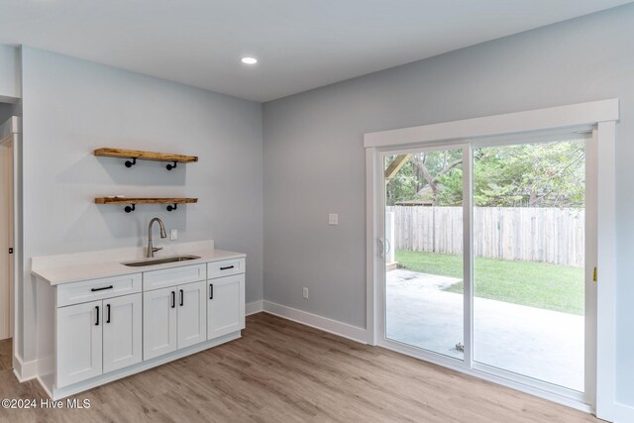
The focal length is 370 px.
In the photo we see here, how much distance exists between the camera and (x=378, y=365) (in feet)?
10.5

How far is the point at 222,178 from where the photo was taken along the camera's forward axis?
432 cm

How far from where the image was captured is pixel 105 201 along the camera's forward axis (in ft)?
10.6

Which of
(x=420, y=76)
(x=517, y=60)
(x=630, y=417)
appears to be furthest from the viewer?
(x=420, y=76)

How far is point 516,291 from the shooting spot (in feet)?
9.53

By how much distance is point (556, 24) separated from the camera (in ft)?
8.45

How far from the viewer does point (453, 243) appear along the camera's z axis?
318cm

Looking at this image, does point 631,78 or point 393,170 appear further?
point 393,170

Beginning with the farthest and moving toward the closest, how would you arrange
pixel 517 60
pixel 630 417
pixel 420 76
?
1. pixel 420 76
2. pixel 517 60
3. pixel 630 417

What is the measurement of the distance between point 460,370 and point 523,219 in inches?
52.8

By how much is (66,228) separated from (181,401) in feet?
5.76

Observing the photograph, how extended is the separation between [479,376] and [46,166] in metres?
3.91

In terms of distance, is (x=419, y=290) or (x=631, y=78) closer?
(x=631, y=78)

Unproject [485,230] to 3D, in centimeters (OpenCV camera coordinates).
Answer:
(138, 15, 302)

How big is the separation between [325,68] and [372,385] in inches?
109

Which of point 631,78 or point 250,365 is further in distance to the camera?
point 250,365

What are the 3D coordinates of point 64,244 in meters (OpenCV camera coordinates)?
(-2.14, 0.28, 3.14)

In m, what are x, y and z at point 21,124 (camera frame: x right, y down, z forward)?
(-2.35, -0.69, 2.94)

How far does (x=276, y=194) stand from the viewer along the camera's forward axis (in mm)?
4574

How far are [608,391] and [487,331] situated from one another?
82cm

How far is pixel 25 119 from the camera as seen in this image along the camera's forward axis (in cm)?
292

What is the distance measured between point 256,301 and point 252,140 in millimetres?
2037

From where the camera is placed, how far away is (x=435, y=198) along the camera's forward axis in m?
3.28
